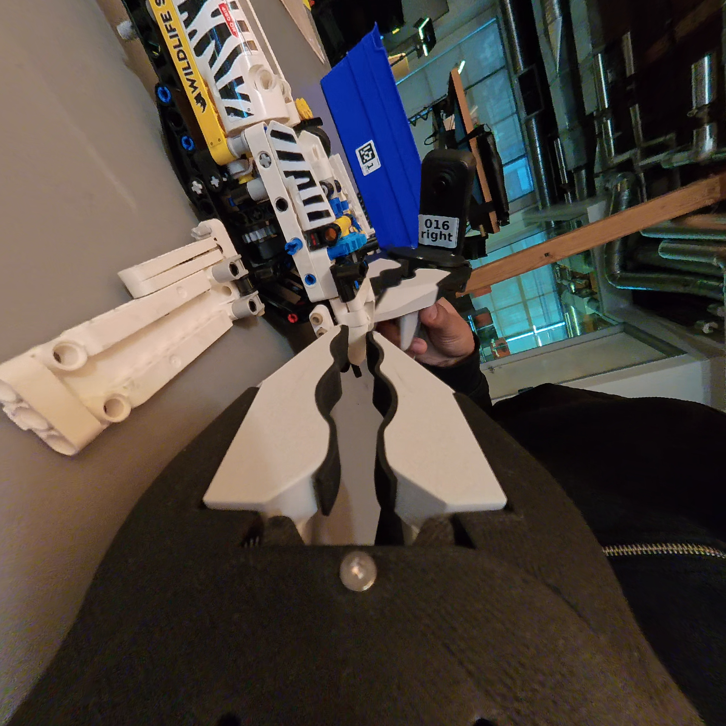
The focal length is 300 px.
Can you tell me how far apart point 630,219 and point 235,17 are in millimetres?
3284

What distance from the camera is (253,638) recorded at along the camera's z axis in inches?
1.69

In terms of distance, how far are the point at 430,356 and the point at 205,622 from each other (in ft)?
0.976

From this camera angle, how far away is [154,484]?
68 millimetres

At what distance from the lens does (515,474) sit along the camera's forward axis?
0.231ft

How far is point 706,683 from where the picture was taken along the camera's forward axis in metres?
0.151

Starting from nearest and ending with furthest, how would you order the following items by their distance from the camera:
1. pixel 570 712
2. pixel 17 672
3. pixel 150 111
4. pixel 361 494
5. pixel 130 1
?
pixel 570 712 → pixel 17 672 → pixel 130 1 → pixel 150 111 → pixel 361 494

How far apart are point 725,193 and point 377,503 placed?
3.499m

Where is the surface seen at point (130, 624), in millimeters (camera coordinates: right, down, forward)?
(-35, 39, 46)

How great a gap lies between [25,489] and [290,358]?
115 millimetres

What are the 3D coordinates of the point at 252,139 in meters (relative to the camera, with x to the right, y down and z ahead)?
(-0.041, -0.084, 0.115)

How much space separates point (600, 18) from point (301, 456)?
531.9 cm

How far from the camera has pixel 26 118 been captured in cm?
8.7

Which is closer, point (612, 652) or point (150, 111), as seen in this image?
point (612, 652)

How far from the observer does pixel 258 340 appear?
152 mm

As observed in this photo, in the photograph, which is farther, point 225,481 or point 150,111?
point 150,111

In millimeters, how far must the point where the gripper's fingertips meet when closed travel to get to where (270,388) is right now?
68

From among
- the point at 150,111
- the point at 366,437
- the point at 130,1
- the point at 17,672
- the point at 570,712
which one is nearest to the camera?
the point at 570,712

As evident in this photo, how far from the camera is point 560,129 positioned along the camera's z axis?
4.180 meters

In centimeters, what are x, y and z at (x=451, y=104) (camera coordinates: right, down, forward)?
(45.9, -134.5, 158.5)

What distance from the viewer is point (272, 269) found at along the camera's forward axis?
13.6 centimetres

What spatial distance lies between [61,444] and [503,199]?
182.2cm

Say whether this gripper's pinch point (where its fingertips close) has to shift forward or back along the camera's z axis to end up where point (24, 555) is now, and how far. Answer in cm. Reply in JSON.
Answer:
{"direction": "back", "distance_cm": 9.0}

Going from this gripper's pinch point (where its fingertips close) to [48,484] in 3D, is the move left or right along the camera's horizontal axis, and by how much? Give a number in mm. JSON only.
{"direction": "left", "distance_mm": 72}

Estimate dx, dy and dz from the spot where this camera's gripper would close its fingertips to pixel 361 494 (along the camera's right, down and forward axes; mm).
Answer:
(-1, 101, 48)

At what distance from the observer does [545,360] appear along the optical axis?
3.669m

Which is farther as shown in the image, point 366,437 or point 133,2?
point 366,437
